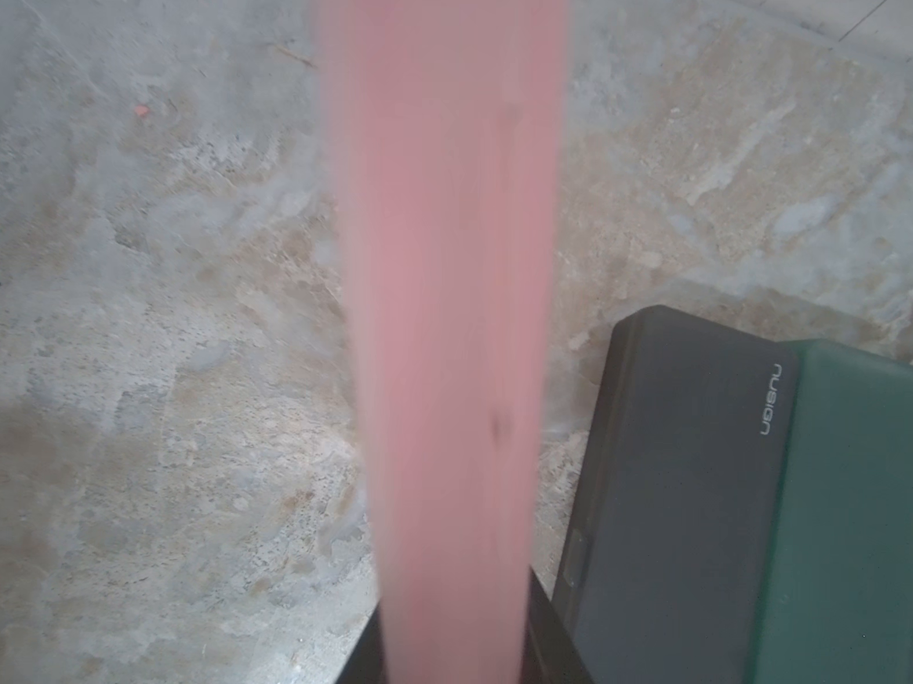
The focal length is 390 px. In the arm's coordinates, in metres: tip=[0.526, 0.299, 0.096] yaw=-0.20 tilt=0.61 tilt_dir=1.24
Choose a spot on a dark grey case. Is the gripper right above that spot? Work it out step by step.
Dark grey case: pixel (673, 471)
Where the gripper would land: (448, 506)
Gap right in the image ≈ 0.083 m
Gap up in the image ≈ 0.017 m
Image right, in the arm's axes = (cos(yaw), sin(yaw)) = (cos(-0.20), sin(-0.20)) = (0.980, -0.199)
Image up, in the arm's axes = (-sin(yaw), cos(yaw)) = (0.199, 0.980)
Move = gap right × image right + gap up × image up = 0.083 × (0.980, -0.199) + 0.017 × (0.199, 0.980) = (0.085, 0.000) m
New position = tip + move = (0.526, 0.299) + (0.085, 0.000) = (0.611, 0.299) m
Distance to move = √(0.085² + 0.000²) = 0.085 m
Lined up (within 0.02 m)? 0.085 ≥ 0.02, so no
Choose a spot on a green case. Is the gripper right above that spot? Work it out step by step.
Green case: pixel (847, 500)
Where the gripper would land: (448, 506)
Gap right in the image ≈ 0.156 m
Gap up in the image ≈ 0.007 m
Image right, in the arm's axes = (cos(yaw), sin(yaw)) = (cos(-0.20), sin(-0.20)) = (0.980, -0.199)
Image up, in the arm's axes = (-sin(yaw), cos(yaw)) = (0.199, 0.980)
Move = gap right × image right + gap up × image up = 0.156 × (0.980, -0.199) + 0.007 × (0.199, 0.980) = (0.154, -0.024) m
New position = tip + move = (0.526, 0.299) + (0.154, -0.024) = (0.680, 0.275) m
Distance to move = √(0.154² + (-0.024)²) = 0.156 m
Lined up (within 0.02 m)? 0.156 ≥ 0.02, so no
